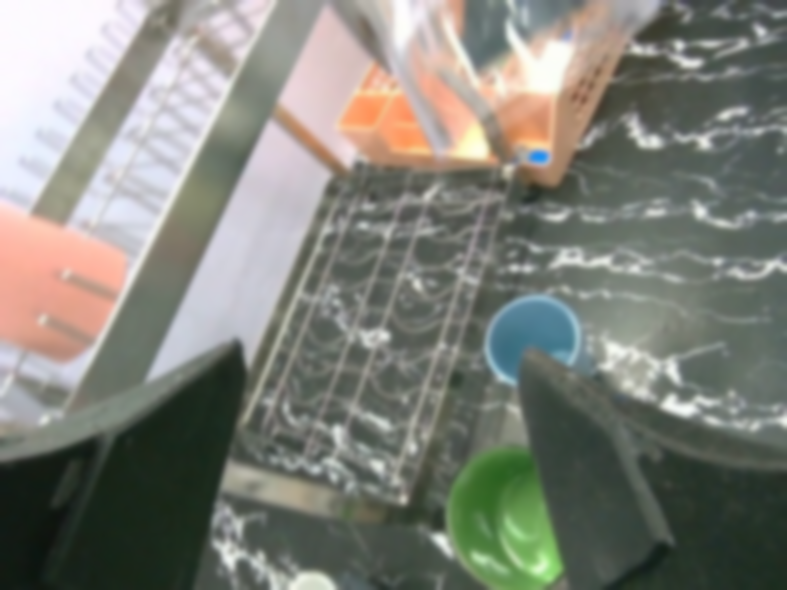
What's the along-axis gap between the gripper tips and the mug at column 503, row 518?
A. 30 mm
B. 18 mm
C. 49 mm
C. 49 mm
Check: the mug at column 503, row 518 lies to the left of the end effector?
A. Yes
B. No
B. No
